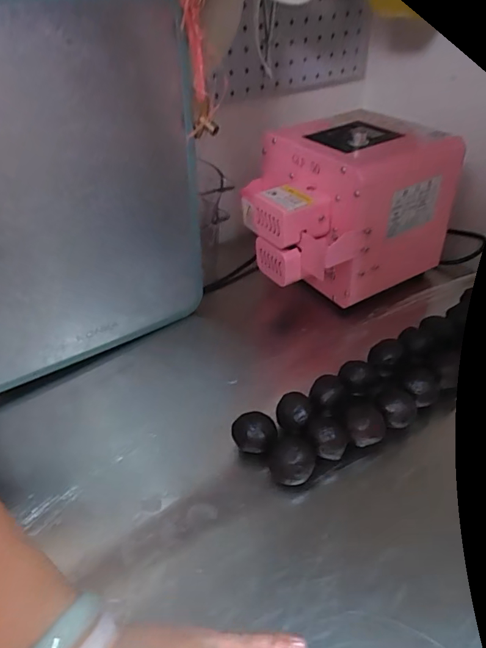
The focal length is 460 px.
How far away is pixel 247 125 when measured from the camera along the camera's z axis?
659 millimetres

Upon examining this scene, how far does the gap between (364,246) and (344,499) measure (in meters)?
0.273

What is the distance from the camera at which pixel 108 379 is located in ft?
1.836

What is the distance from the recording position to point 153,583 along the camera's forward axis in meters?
0.347

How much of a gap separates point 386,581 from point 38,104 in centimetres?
45.4

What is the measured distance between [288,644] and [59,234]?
391 mm

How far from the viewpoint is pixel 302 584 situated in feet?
1.137

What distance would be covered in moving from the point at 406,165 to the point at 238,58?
0.953 ft

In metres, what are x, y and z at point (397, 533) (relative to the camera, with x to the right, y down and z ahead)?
(0.124, 0.169, 0.373)

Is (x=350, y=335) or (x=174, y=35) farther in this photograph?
(x=350, y=335)

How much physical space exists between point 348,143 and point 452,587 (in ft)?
1.433

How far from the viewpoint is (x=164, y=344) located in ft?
1.933

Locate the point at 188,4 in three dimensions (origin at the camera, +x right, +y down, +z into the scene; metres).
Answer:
(-0.048, -0.283, 0.410)

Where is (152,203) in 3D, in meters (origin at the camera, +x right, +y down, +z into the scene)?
(-0.098, -0.131, 0.505)

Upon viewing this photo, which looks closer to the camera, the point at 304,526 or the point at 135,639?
the point at 135,639

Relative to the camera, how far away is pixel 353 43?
2.196 ft

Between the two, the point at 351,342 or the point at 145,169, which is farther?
the point at 351,342

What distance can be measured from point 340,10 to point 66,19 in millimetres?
425

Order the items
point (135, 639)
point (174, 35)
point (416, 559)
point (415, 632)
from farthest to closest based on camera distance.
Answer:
point (174, 35) → point (416, 559) → point (415, 632) → point (135, 639)

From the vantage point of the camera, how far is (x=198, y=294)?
1.993 feet

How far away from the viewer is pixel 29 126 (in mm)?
377

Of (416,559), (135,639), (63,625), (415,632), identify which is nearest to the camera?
(63,625)

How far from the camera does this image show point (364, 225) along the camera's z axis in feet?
1.655
